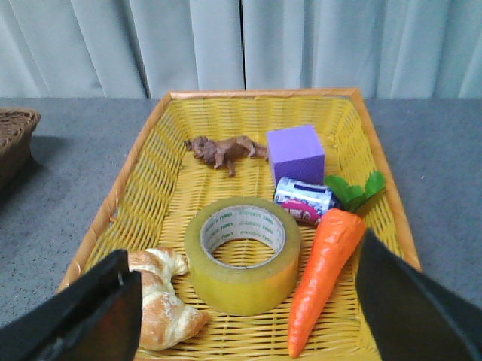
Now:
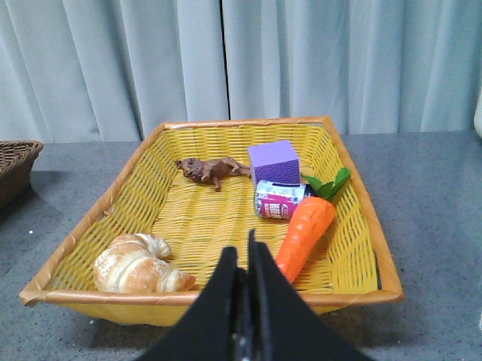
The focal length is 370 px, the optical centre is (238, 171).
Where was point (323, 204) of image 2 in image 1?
[352, 222]
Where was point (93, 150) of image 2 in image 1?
[96, 110]
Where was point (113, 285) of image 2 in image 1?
hidden
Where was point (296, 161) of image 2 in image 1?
[321, 156]
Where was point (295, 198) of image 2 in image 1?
[319, 208]
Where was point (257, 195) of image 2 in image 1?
[277, 197]
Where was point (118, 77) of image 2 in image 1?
[118, 28]
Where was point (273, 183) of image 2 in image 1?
[294, 185]
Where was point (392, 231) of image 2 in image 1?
[423, 239]
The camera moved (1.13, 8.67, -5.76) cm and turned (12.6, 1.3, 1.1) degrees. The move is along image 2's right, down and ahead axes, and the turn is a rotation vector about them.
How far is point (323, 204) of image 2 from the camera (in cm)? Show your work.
In image 1: (352, 222)
Lens distortion: small
Without the rotation = (352, 222) rotated by (-12.6, -1.3, -1.1) degrees = (351, 306)
Disparity in y = 306 - 204 = 102 px
Pixels from centre = 306 - 171 = 135 px
Depth = (focal length × move down - pixels from centre × move ahead) / disparity = (370 × 8.67 - 135 × (-5.76)) / 102 = (3207.9 - (-777.6)) / 102 = 3985.5 / 102 = 39.1 cm
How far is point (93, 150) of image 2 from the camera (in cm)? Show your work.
In image 1: (96, 110)
Lens distortion: small
Without the rotation = (96, 110) rotated by (-12.6, -1.3, -1.1) degrees = (88, 195)
Disparity in y = 195 - 150 = 45 px
Pixels from centre = 195 - 171 = 24 px
Depth = (focal length × move down - pixels from centre × move ahead) / disparity = (370 × 8.67 - 24 × (-5.76)) / 45 = (3207.9 - (-138.24)) / 45 = 3346.14 / 45 = 74.4 cm
